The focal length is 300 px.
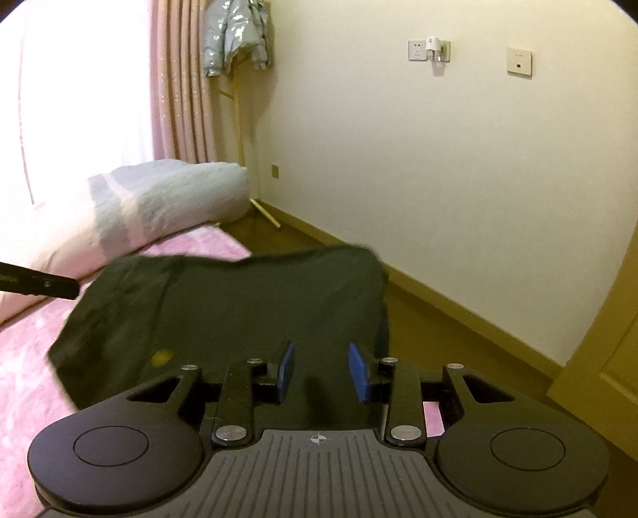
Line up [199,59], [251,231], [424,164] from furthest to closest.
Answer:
[251,231] > [199,59] > [424,164]

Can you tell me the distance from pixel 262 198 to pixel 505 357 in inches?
73.06

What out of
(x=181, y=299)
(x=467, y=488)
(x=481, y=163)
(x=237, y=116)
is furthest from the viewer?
(x=237, y=116)

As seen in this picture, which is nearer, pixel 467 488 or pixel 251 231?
pixel 467 488

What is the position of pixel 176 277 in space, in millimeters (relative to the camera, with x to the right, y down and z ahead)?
(-137, 2, 264)

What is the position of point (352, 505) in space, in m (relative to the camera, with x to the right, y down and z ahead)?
(0.005, 0.037, 0.038)

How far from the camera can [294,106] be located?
1.471 m

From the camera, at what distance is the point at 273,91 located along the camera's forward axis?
1543mm

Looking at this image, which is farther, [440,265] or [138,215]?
[440,265]

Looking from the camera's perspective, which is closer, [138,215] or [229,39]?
[138,215]

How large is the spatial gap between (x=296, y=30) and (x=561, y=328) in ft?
6.078

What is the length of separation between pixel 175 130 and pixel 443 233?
155.0 cm

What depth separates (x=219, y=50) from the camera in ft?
3.977

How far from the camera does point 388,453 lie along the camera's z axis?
1.99 inches

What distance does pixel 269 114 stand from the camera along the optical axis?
1.669 m

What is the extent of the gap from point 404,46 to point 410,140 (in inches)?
15.60

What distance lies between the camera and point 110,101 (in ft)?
3.741

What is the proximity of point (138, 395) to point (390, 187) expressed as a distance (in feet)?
4.197

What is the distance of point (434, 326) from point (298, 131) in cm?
123.5

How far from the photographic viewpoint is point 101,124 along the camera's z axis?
1166mm

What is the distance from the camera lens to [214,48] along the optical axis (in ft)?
3.923

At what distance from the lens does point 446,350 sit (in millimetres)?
1050

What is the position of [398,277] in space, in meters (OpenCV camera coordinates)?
(0.368, 0.007, 1.357)
